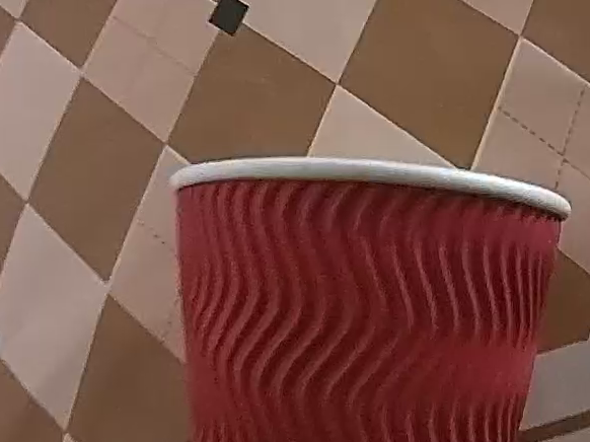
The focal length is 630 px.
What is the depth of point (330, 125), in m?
0.19
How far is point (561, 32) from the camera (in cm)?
18.4
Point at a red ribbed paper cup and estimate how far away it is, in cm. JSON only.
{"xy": [365, 422], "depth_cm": 10.3}
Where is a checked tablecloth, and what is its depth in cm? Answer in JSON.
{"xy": [486, 15], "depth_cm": 18.7}
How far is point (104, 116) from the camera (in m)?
0.20
